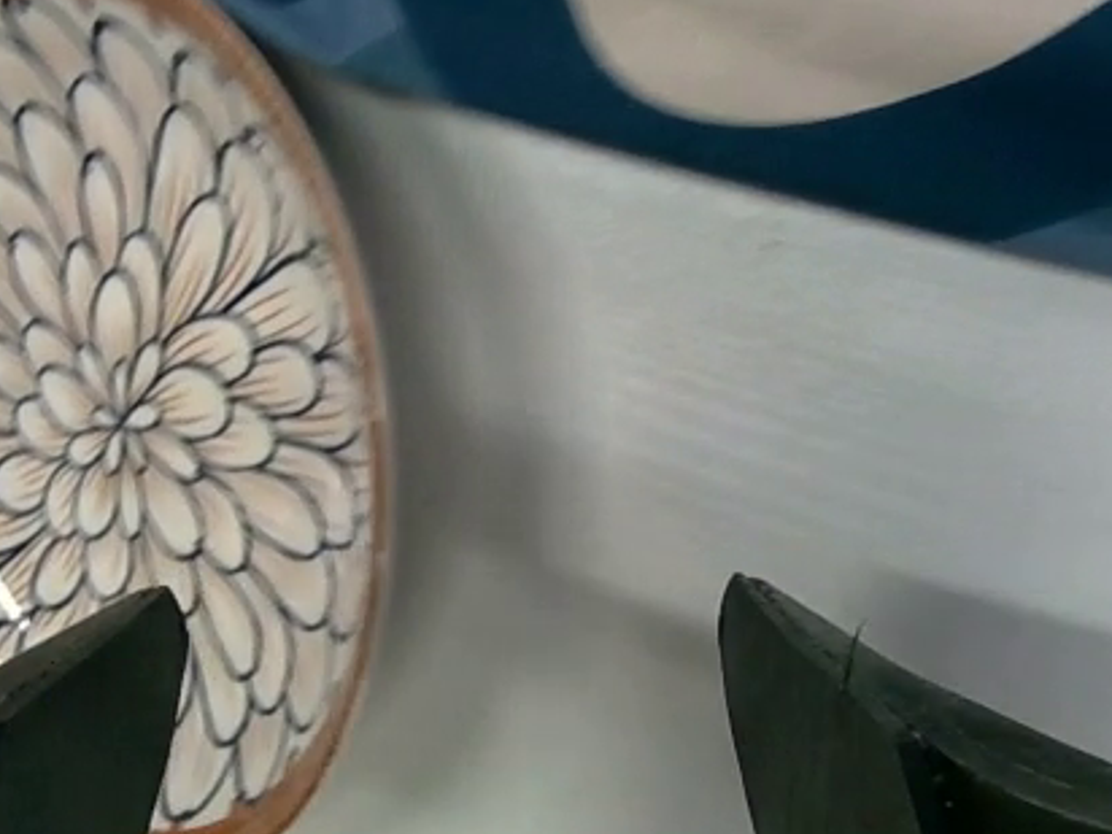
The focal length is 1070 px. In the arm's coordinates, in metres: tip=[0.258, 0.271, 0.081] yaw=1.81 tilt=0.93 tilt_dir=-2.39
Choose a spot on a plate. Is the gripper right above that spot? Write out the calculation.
Plate: at (79, 398)
Going straight down, the gripper lands at: (617, 553)
Gap right in the picture ≈ -0.143 m
Gap up in the picture ≈ 0.027 m
Picture right, in the arm's axes = (cos(yaw), sin(yaw)) = (cos(1.81), sin(1.81)) = (-0.237, 0.972)
Picture up, in the arm's axes = (-sin(yaw), cos(yaw)) = (-0.972, -0.237)
Move = gap right · picture right + gap up · picture up = -0.143 · (-0.237, 0.972) + 0.027 · (-0.972, -0.237) = (0.008, -0.145) m
New position = tip + move = (0.258, 0.271) + (0.008, -0.145) = (0.266, 0.126) m
Length of the move = √(0.008² + (-0.145)²) = 0.145 m
Lined up (within 0.02 m)? 0.145 ≥ 0.02, so no
